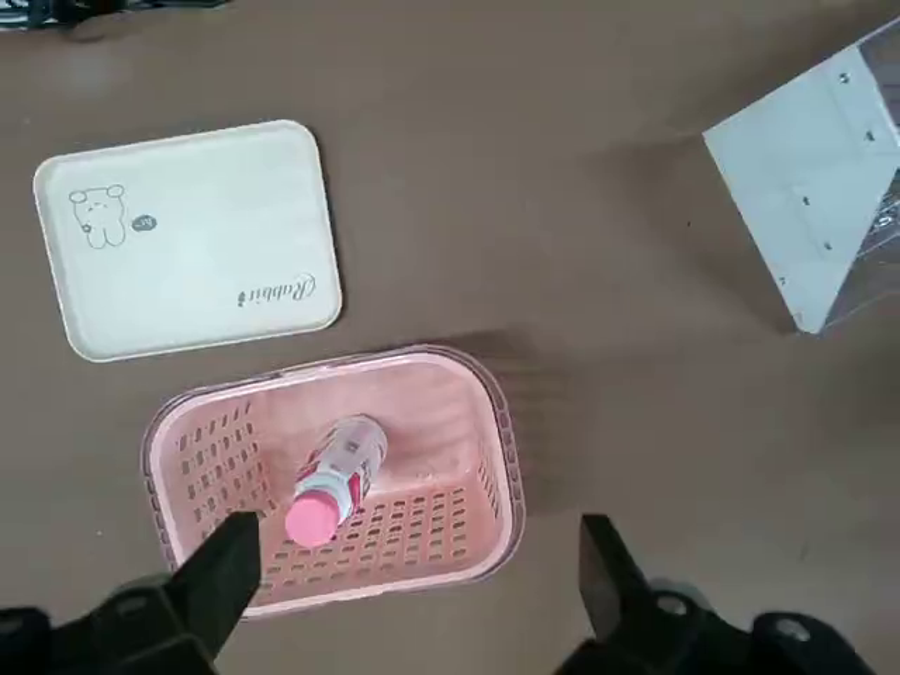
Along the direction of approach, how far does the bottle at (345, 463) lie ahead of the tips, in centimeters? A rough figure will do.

~30 cm

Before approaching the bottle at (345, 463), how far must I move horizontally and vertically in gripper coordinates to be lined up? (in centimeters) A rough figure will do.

9 cm to the left, 9 cm down

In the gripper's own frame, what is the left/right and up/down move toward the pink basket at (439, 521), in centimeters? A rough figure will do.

1 cm to the left, 17 cm down

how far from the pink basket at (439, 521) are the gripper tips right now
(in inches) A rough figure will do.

~16 in

